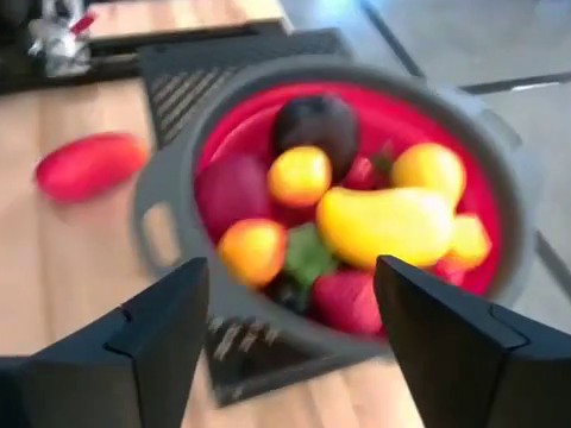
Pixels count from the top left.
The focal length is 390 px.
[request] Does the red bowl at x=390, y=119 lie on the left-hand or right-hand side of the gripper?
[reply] Aligning the TCP with the red bowl requires a shift to the right.
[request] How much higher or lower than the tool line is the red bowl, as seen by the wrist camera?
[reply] In the wrist view, the vertical jog that puts the tool tip in line with the red bowl is 2.0 cm up.
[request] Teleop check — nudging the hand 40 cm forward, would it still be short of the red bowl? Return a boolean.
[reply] false
